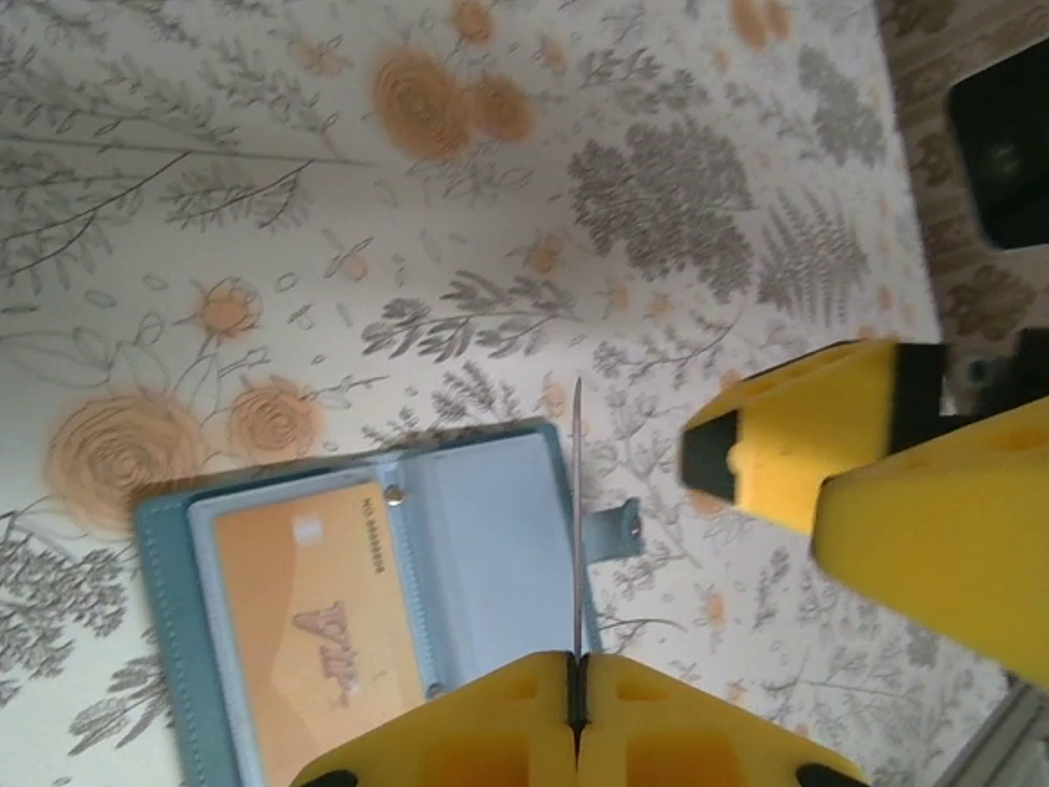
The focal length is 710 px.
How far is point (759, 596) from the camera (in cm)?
38.2
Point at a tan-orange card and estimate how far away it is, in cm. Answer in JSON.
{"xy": [306, 562], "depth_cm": 21.7}
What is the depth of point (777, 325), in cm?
42.9
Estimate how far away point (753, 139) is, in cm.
43.9
